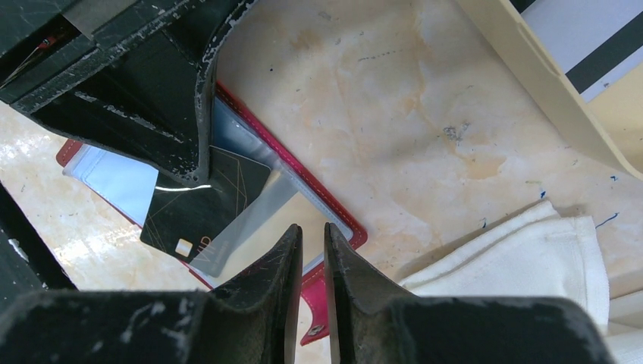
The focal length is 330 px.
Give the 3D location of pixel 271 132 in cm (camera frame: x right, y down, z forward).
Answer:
(-2.7, -2.8, 17.7)

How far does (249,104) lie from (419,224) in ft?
0.382

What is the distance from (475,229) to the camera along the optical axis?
0.618ft

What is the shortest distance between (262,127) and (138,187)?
0.270 ft

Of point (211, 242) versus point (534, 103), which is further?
point (211, 242)

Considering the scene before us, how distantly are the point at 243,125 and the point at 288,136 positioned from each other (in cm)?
2.4

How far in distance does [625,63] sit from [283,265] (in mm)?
179

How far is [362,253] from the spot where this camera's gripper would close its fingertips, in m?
0.062

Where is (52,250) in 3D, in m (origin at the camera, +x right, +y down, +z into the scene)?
(-0.180, 0.044, 0.217)

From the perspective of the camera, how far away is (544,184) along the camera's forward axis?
0.579ft

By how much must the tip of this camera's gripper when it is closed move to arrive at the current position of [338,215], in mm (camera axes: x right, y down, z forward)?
(13, -3, 37)

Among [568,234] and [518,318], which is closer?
[518,318]

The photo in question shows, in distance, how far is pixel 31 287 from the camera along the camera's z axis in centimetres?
22.8

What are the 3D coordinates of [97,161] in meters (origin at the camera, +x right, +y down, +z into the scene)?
(-0.125, -0.013, 0.181)

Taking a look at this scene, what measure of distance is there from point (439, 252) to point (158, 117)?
16.5cm

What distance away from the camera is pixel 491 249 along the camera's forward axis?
0.184 meters

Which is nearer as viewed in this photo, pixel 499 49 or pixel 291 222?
pixel 499 49

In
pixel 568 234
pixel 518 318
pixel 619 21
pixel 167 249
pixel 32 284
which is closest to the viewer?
pixel 518 318

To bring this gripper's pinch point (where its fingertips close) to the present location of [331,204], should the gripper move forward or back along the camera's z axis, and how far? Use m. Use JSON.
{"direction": "forward", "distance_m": 0.038}

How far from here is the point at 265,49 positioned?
162 mm

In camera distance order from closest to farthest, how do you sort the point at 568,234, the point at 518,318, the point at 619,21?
the point at 518,318 → the point at 619,21 → the point at 568,234

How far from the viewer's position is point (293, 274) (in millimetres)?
97

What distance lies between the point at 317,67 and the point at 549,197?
0.144 m

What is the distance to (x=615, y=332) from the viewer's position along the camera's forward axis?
0.179 meters

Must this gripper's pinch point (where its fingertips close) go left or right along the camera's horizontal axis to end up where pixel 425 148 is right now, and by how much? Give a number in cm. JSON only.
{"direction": "right", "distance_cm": 5.9}

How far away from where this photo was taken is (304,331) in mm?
226

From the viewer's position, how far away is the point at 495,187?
179mm
